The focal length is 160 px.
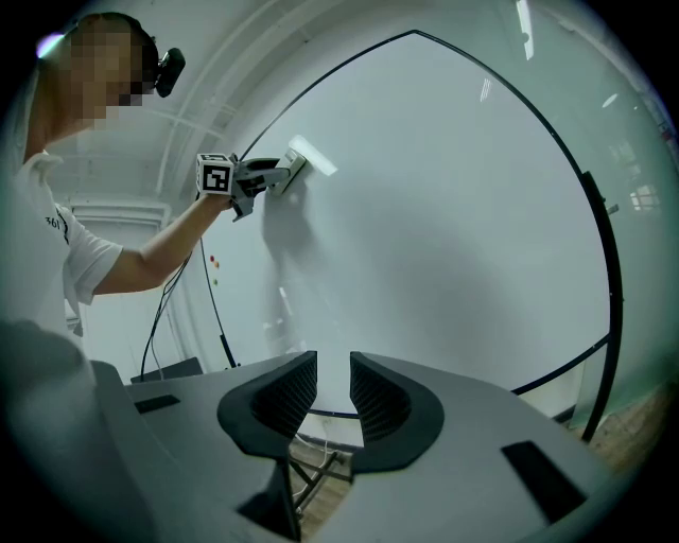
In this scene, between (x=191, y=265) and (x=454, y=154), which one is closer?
(x=454, y=154)

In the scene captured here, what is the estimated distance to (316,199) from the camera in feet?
1.067

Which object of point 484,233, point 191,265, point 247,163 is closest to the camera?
point 484,233

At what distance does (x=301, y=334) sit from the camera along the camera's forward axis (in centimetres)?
37.0

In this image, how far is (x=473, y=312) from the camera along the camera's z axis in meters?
0.203

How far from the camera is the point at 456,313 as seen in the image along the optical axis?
0.708ft

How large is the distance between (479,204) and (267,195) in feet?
1.551

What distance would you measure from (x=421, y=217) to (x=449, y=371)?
271 millimetres

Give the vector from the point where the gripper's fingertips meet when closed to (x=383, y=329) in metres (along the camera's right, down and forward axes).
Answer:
(0.092, 0.053, 0.169)

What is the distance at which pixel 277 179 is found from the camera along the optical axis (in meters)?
0.319

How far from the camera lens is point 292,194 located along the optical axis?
0.357 m

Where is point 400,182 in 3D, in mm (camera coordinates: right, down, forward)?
(109, -151, 243)

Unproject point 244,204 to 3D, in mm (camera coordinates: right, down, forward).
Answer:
(-215, -156, 328)

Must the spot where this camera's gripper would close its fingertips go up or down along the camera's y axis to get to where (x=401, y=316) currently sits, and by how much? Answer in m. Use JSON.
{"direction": "down", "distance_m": 0.026}

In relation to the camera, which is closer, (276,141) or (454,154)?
(454,154)

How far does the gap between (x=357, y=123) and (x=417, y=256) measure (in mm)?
304

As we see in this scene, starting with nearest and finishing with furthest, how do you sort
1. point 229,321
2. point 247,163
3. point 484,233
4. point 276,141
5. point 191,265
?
point 484,233, point 247,163, point 276,141, point 229,321, point 191,265

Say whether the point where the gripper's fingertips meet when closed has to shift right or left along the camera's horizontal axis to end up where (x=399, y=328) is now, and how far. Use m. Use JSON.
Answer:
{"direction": "right", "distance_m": 0.117}

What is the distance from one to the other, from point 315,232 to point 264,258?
0.595 feet

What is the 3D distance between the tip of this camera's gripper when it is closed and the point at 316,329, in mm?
256

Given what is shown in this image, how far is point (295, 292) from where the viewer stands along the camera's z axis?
36.9 centimetres

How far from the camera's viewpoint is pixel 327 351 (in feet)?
1.109

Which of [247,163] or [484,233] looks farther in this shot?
[247,163]

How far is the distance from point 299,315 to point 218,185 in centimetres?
33.4

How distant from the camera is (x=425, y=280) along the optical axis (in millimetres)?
238

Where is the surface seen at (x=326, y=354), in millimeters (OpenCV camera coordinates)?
(-24, 191, 340)

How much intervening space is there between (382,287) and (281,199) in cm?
32.0
